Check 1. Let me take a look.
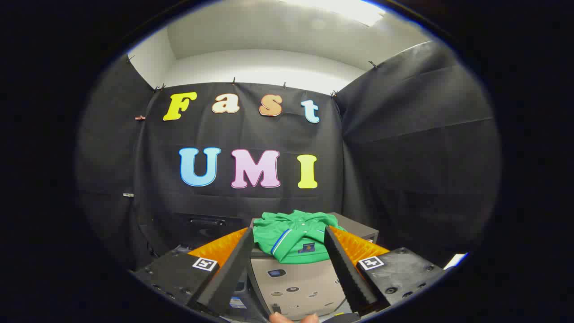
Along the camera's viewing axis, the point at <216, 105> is 1006 mm out.
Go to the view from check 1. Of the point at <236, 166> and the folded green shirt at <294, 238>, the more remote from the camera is the point at <236, 166>.
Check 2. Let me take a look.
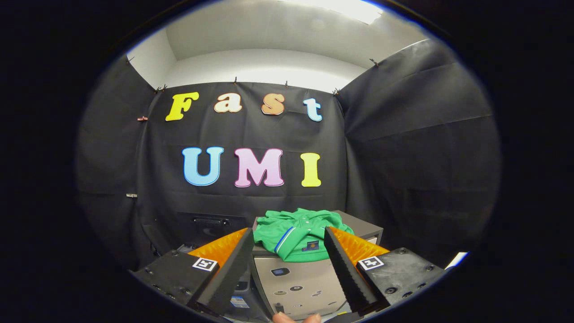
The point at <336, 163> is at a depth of 1210 mm.
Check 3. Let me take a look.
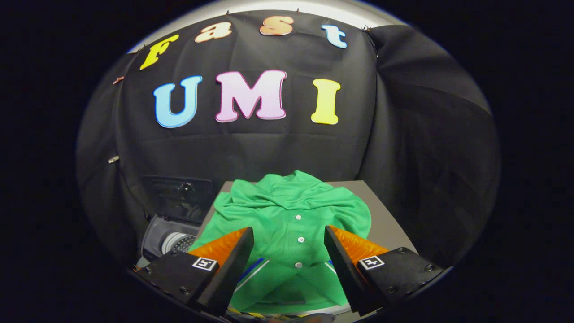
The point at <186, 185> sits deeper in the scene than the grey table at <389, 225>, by 116 mm.
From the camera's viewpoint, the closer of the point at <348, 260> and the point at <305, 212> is the point at <348, 260>.
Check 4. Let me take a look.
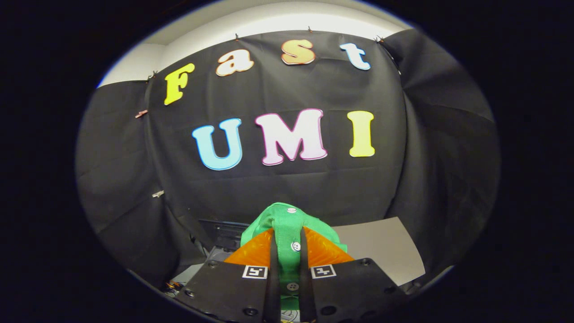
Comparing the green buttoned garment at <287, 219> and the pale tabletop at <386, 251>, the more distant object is the pale tabletop.
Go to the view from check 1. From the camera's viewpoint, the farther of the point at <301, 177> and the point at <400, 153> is the point at <301, 177>.
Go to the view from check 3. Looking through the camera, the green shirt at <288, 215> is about 233 mm away.
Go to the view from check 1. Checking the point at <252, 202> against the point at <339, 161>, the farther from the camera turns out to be the point at <339, 161>.
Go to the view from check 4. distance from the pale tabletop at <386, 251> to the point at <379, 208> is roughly 737 mm
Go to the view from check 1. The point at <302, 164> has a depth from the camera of 1157 mm.
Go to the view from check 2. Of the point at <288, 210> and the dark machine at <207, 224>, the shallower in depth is the dark machine at <207, 224>.
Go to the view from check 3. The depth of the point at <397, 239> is 190 mm.
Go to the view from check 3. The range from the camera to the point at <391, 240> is 192 mm.
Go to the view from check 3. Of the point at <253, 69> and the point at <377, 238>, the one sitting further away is the point at <253, 69>.
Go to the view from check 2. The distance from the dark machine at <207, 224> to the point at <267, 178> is 594 mm.
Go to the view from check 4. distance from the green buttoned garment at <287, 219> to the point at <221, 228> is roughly 473 mm
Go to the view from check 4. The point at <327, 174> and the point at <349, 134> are 291 mm apart.
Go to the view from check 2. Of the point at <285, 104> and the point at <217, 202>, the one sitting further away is the point at <285, 104>.
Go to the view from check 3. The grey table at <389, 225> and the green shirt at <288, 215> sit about 212 mm from each other.
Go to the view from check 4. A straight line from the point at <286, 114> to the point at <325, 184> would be 495 mm long.
